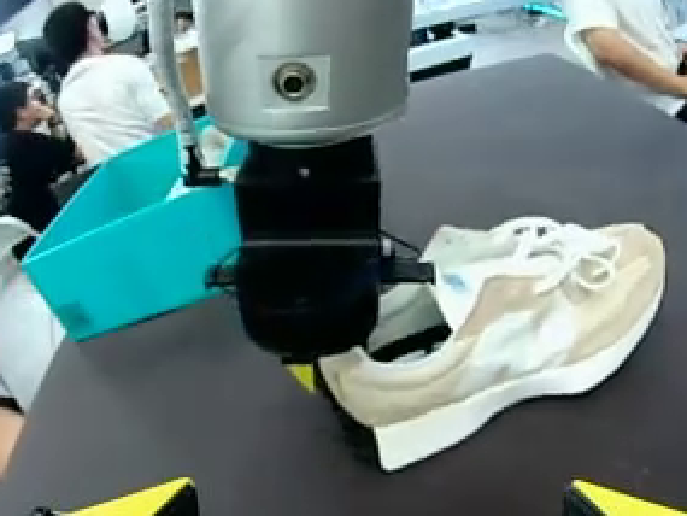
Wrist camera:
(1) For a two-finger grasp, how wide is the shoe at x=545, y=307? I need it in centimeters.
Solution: 13.0cm
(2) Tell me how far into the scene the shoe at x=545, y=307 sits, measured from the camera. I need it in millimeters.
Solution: 319mm
